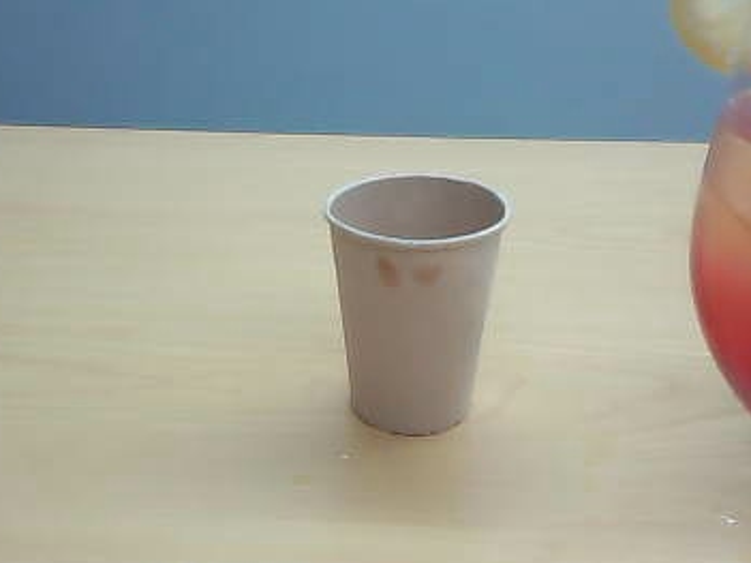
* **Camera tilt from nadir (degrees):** 64 degrees
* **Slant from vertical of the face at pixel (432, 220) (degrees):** 14 degrees
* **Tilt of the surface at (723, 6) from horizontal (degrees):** 88 degrees
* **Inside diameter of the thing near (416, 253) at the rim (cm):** 6.9 centimeters
